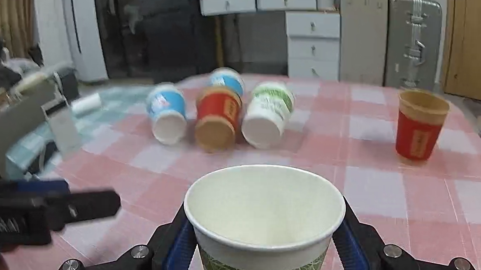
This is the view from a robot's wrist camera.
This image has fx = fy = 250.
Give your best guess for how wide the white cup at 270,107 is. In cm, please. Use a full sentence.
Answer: The width across the white cup at 270,107 works out to 6.0 cm.
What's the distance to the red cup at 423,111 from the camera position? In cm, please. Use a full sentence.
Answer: In camera coordinates, the red cup at 423,111 has a depth of 25.5 cm.
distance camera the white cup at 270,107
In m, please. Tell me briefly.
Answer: The white cup at 270,107 sits 0.346 m from the camera.
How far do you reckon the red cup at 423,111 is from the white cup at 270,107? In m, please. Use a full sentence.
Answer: The white cup at 270,107 lies at a distance from the red cup at 423,111 of about 0.202 m.
